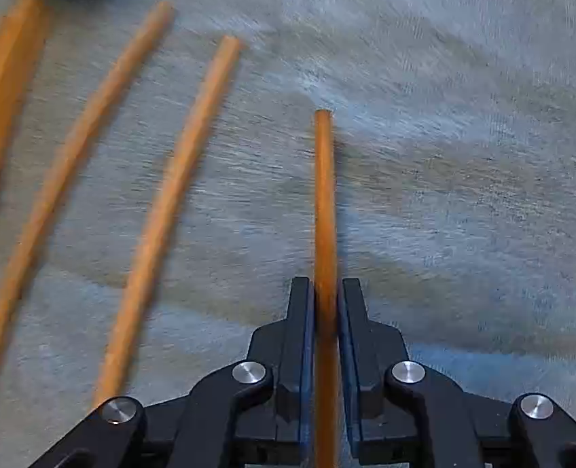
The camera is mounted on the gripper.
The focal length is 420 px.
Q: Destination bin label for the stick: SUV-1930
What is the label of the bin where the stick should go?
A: The stick should go in the bin labelled SUV-1930.
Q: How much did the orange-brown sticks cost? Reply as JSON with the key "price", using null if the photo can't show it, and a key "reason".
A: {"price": null, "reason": "The price can't be told from the photo."}
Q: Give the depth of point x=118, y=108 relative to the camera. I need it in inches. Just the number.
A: 6.0
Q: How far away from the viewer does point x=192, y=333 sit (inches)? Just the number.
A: 5.7
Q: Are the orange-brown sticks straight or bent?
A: Straight
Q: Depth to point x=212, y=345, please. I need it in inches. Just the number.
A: 5.6
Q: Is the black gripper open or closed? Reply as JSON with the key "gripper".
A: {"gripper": "closed"}
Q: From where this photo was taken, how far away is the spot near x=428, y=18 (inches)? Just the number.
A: 5.7
